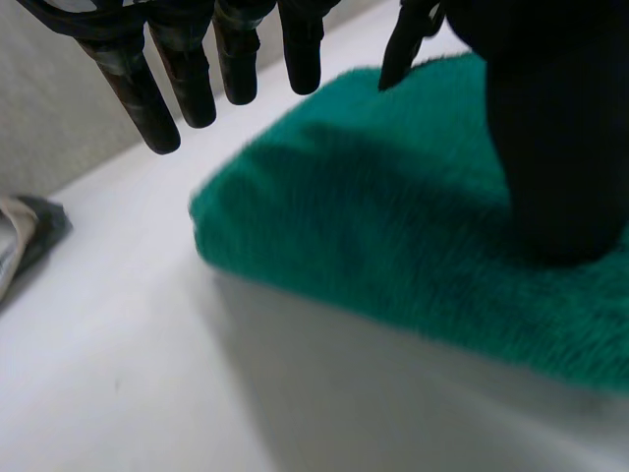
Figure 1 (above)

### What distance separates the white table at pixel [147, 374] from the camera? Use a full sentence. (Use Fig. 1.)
Measured from the camera, the white table at pixel [147, 374] is 18.6 cm away.

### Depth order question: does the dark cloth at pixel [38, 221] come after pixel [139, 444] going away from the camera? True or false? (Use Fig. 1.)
True.

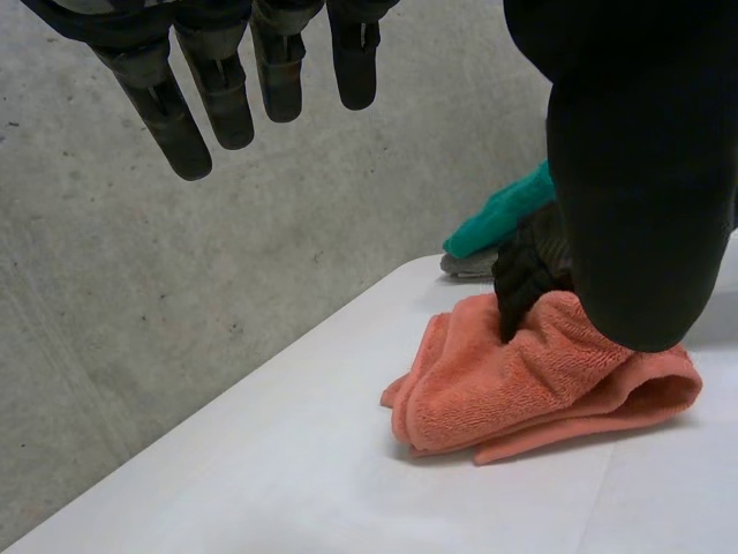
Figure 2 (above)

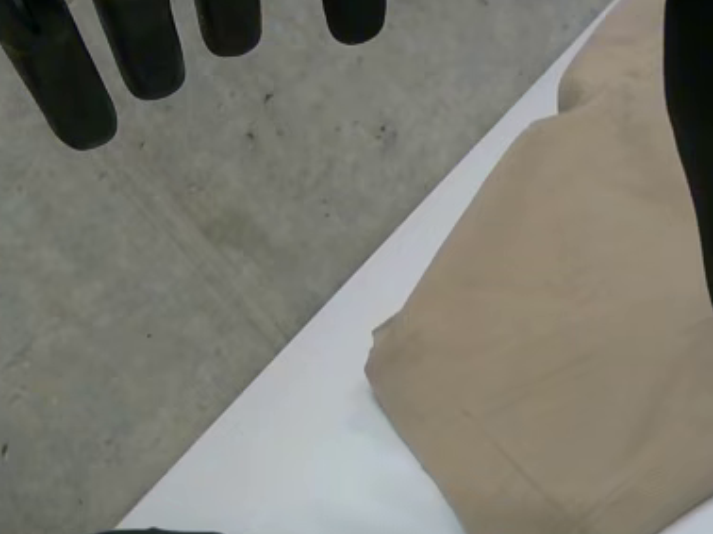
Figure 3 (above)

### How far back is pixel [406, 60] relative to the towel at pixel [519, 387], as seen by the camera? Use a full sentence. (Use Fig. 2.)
Taking the towel at pixel [519, 387] as the reference, pixel [406, 60] is farther away by 76.5 cm.

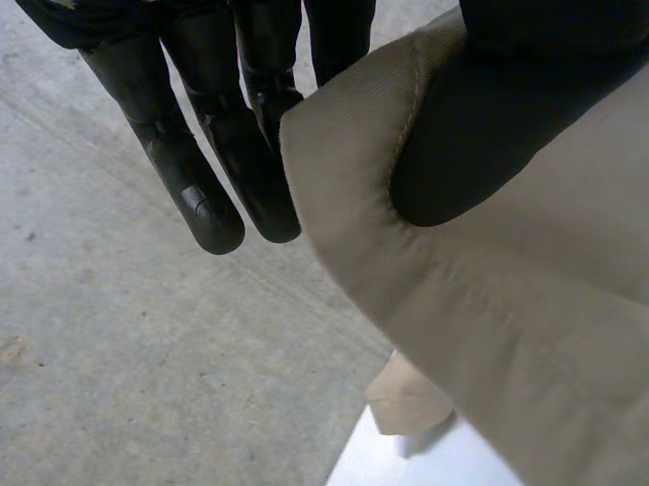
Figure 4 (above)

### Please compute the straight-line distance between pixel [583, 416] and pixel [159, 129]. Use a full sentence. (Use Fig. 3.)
The Euclidean distance from pixel [583, 416] to pixel [159, 129] measures 43.2 cm.

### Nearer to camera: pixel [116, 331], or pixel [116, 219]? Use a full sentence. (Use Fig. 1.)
Of pixel [116, 331] and pixel [116, 219], the one in front from the camera's view is pixel [116, 331].

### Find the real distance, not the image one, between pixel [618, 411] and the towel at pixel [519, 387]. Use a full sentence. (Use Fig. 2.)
As the crow flies, pixel [618, 411] to the towel at pixel [519, 387] is 7.2 cm.

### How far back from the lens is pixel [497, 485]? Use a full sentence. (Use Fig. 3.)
The camera is separated from pixel [497, 485] by 29.4 cm.

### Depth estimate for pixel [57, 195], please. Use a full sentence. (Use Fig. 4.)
Relative to the camera, pixel [57, 195] sits at a depth of 52.2 cm.

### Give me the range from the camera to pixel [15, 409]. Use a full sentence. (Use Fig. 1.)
The depth at pixel [15, 409] is 20.0 cm.

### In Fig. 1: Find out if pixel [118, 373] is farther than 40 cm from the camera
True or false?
False.

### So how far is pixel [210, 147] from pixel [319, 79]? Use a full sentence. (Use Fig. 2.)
The estimated distance from pixel [319, 79] to pixel [210, 147] is 29.8 cm.

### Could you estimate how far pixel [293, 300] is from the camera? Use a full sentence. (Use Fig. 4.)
The depth of pixel [293, 300] is 56.9 cm.

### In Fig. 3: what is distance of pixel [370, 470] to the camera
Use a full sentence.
The depth at pixel [370, 470] is 37.5 cm.

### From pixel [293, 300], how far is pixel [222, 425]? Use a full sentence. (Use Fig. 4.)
A straight line from pixel [293, 300] to pixel [222, 425] would be 18.6 cm long.

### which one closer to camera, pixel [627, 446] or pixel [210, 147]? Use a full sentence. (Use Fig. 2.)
The nearer to the camera, of pixel [627, 446] and pixel [210, 147], is pixel [627, 446].

